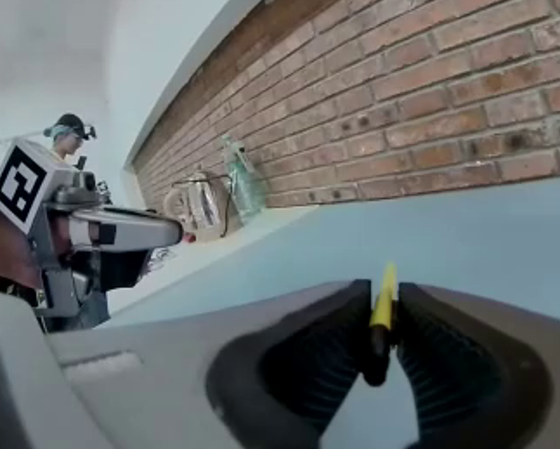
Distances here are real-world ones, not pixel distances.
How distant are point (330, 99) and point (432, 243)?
1.544 feet

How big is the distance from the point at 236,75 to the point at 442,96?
2.547 feet

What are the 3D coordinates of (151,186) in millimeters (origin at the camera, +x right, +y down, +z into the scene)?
(-1314, -336, 2766)

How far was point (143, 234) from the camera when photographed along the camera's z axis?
0.903ft

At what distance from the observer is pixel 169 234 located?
288 mm

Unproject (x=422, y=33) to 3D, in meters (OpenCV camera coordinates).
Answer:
(0.257, -0.374, 0.373)

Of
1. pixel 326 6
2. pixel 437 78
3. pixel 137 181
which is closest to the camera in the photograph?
pixel 437 78

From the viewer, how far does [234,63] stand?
902 mm

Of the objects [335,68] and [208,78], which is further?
[208,78]

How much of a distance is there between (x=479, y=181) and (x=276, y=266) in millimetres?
428

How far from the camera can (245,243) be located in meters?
0.705

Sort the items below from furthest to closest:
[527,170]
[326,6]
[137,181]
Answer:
[137,181] → [326,6] → [527,170]

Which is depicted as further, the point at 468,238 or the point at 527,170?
the point at 527,170

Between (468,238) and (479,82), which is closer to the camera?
(468,238)

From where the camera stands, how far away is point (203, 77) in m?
1.124

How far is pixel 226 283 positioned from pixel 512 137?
591mm

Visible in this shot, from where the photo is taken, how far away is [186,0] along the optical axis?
80.2cm

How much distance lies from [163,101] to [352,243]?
1394 mm

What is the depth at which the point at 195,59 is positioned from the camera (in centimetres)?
97.4

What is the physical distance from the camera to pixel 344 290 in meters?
0.107

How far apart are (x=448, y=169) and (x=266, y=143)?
25.04 inches

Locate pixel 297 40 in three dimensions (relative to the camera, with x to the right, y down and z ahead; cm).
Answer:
(1.6, -50.4, 63.5)

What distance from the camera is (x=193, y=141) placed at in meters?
1.450
